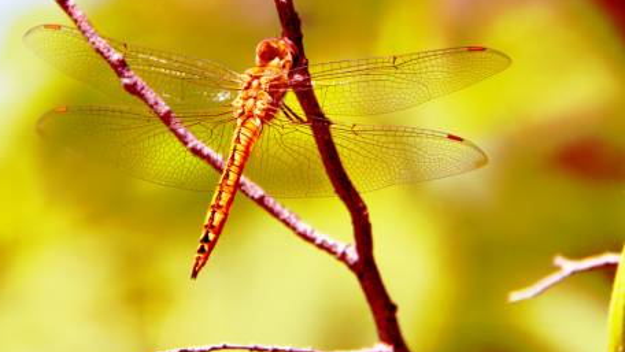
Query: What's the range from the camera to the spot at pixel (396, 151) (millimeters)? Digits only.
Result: 183
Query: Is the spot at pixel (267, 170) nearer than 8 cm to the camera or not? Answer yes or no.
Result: no
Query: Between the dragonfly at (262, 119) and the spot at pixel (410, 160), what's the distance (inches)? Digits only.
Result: 1.0
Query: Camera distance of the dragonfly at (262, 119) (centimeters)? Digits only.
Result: 18.5
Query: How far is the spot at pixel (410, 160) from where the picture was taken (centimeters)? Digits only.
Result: 18.3
